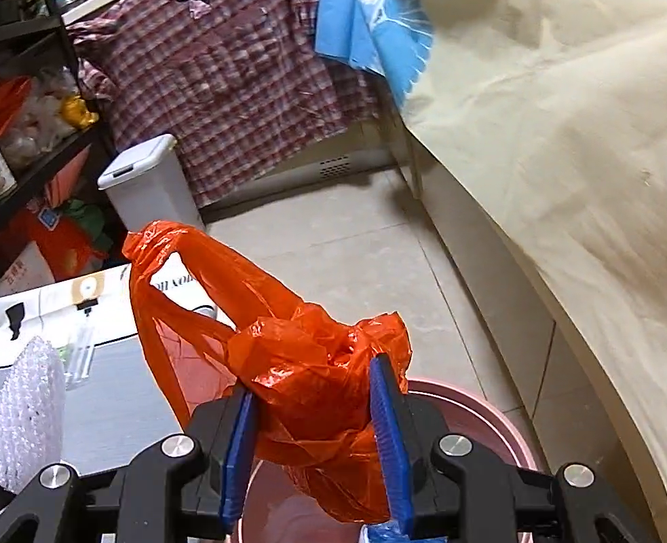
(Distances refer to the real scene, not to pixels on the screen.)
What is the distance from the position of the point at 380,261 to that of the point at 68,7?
4.624 ft

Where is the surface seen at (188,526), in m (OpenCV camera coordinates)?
(-0.026, 0.046, 0.062)

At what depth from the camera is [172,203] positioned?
1.052 meters

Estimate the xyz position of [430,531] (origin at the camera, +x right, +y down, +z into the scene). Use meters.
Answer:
(0.018, 0.046, 0.063)

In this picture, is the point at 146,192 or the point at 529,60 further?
the point at 146,192

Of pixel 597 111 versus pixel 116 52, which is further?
pixel 116 52

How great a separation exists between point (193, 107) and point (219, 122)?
91 millimetres

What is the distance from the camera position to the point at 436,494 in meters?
0.067

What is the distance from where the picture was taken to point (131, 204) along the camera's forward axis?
3.310 ft

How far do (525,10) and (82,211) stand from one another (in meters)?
1.214

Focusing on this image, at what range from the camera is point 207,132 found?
44.55 inches

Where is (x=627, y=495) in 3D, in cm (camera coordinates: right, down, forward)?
(22.9, 17.2, 22.7)

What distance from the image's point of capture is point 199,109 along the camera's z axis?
1089 millimetres

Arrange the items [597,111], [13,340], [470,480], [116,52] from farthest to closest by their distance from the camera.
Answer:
[116,52]
[13,340]
[597,111]
[470,480]

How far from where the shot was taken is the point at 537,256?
0.683 feet

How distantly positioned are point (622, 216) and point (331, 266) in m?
0.864

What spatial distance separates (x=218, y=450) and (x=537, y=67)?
229 mm

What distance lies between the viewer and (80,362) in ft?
1.398

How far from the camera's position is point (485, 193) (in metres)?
0.267

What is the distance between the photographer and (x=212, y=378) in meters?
0.126

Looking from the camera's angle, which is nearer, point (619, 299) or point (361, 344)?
point (361, 344)

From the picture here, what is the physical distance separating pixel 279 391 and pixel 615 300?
0.463 feet

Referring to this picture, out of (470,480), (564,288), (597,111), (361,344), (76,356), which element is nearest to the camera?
(470,480)
